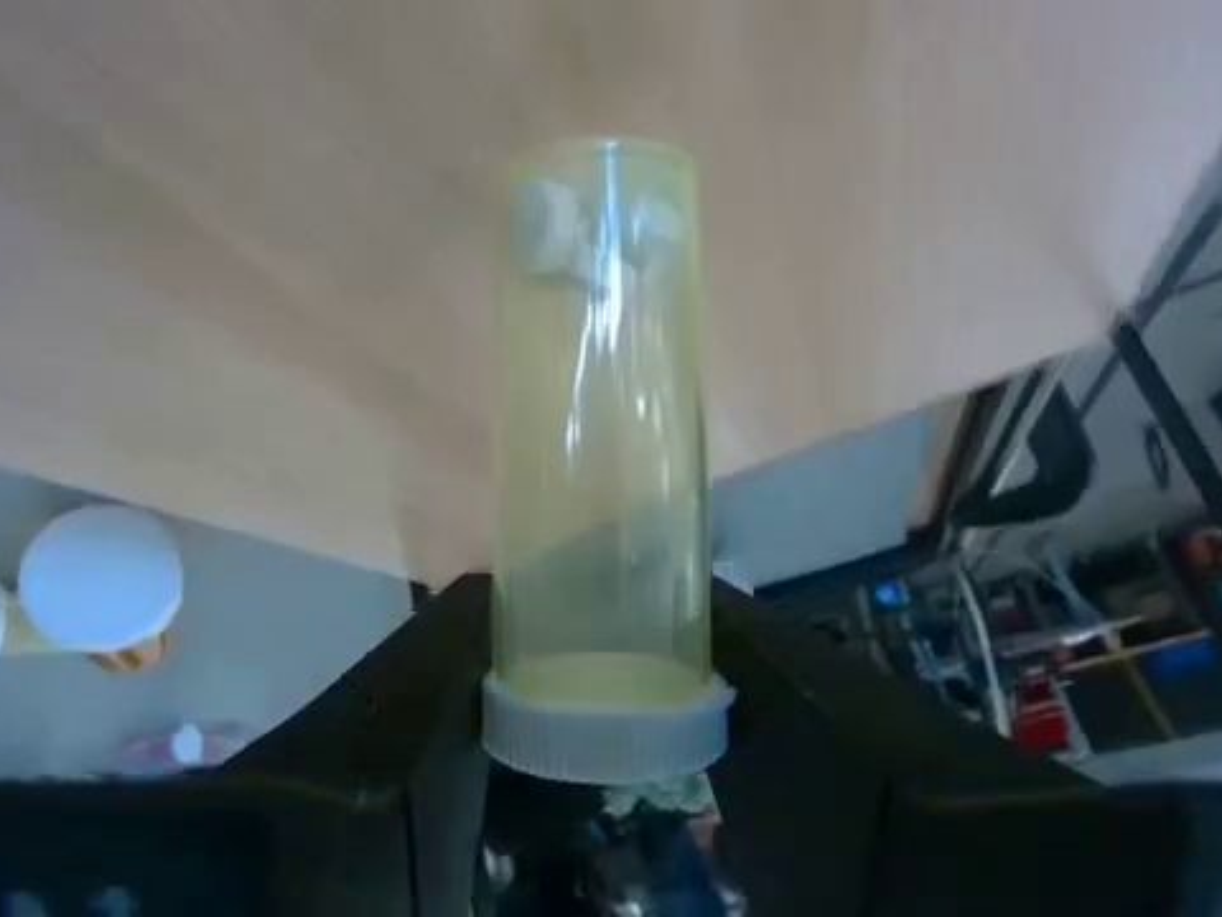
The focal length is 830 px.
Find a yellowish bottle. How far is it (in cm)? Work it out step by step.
Position in the image: (599, 434)
Opposite edges: (607, 138), (607, 785)
Apparent span = 785 - 138 = 647 px
Actual span ≈ 6.3 cm
Distance from the camera = focal length · actual span / apparent span = 830 · 6.3 / 647 = 8.1 cm
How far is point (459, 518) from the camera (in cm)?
21.1
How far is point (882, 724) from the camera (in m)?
0.066
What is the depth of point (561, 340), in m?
0.083
